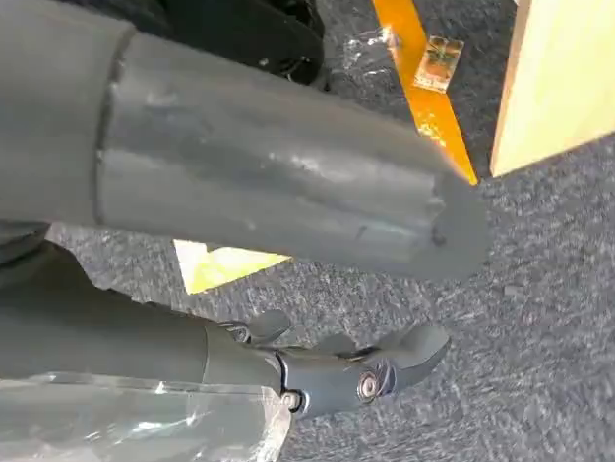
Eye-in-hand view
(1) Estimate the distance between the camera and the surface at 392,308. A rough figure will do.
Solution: Approximately 66 cm.
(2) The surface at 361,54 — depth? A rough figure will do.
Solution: Approximately 72 cm.
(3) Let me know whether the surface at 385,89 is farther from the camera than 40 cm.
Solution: Yep.
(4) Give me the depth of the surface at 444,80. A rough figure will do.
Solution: Approximately 68 cm.
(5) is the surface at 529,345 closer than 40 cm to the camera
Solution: Nope.
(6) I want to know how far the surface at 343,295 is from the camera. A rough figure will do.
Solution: Approximately 69 cm.
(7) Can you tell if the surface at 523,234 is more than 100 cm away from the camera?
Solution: Nope.
